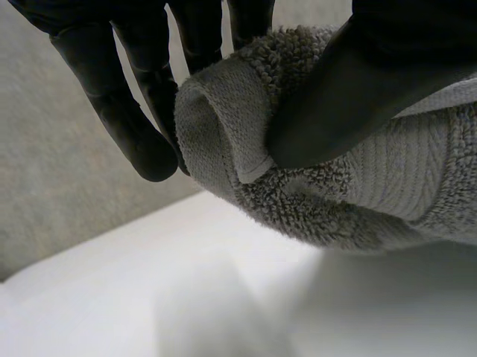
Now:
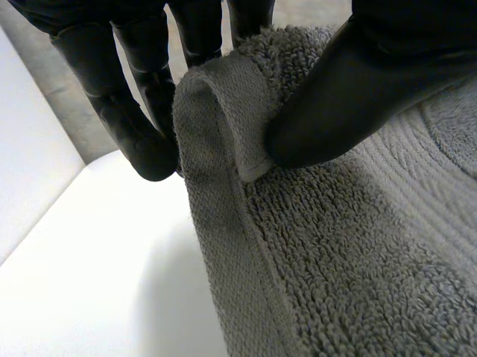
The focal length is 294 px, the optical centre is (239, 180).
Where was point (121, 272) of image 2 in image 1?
out of view
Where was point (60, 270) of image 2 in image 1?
out of view
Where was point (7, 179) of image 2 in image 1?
out of view
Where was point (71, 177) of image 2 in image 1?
out of view
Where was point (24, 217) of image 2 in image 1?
out of view
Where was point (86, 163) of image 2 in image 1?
[2, 279]
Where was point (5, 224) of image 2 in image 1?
out of view
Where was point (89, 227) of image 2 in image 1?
out of view
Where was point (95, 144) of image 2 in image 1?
[14, 259]
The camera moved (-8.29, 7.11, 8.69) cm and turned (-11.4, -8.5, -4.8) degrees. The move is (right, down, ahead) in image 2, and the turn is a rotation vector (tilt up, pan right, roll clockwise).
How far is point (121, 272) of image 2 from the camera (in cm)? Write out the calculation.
In image 1: out of view, so can't triangulate
Estimated depth ~ 22.2 cm
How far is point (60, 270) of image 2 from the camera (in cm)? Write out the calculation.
In image 1: out of view, so can't triangulate
Estimated depth ~ 25.6 cm
